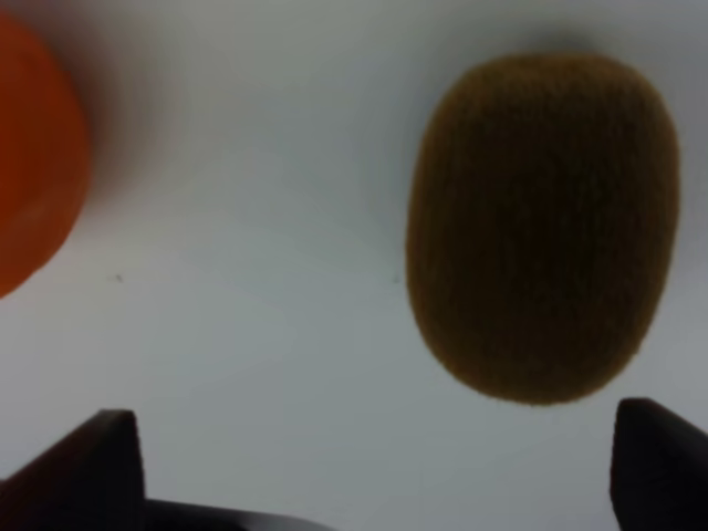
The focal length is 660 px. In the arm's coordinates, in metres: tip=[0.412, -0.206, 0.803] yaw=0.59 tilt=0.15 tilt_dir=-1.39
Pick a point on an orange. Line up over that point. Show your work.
Orange: at (28, 166)
Where the gripper would land: (383, 239)
Error right in the picture ≈ -0.072 m
Error up in the picture ≈ 0.036 m
Picture right, in the arm's axes = (cos(yaw), sin(yaw)) = (cos(0.59), sin(0.59)) = (0.831, 0.556)
Picture up, in the arm's axes = (-sin(yaw), cos(yaw)) = (-0.556, 0.831)
Move = error right · picture right + error up · picture up = -0.072 · (0.831, 0.556) + 0.036 · (-0.556, 0.831) = (-0.080, -0.010) m
New position = tip + move = (0.412, -0.206) + (-0.080, -0.010) = (0.332, -0.216) m
Length of the move = √((-0.080)² + (-0.010)²) = 0.081 m
Lined up already (within 0.02 m)? 0.081 ≥ 0.02, so no
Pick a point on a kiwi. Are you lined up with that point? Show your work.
Kiwi: at (543, 220)
Where the gripper would land: (383, 239)
Error right in the picture ≈ 0.032 m
Error up in the picture ≈ 0.028 m
Picture right, in the arm's axes = (cos(yaw), sin(yaw)) = (cos(0.59), sin(0.59)) = (0.831, 0.556)
Picture up, in the arm's axes = (-sin(yaw), cos(yaw)) = (-0.556, 0.831)
Move = error right · picture right + error up · picture up = 0.032 · (0.831, 0.556) + 0.028 · (-0.556, 0.831) = (0.011, 0.041) m
New position = tip + move = (0.412, -0.206) + (0.011, 0.041) = (0.423, -0.165) m
Length of the move = √(0.011² + 0.041²) = 0.042 m
Lined up (within 0.02 m)? 0.042 ≥ 0.02, so no
